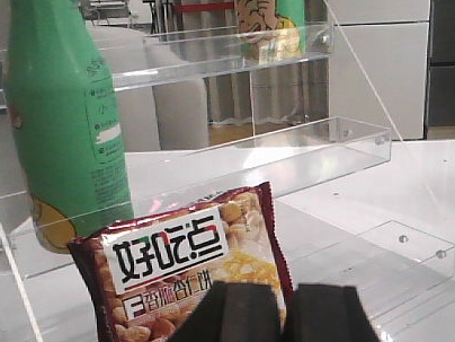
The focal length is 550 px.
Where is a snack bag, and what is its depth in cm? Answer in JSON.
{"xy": [146, 268], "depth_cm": 34.3}
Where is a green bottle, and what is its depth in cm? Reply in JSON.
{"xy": [56, 76], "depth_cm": 32.8}
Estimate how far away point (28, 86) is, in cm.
32.9
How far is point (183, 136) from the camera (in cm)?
171.2
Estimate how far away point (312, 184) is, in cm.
48.1
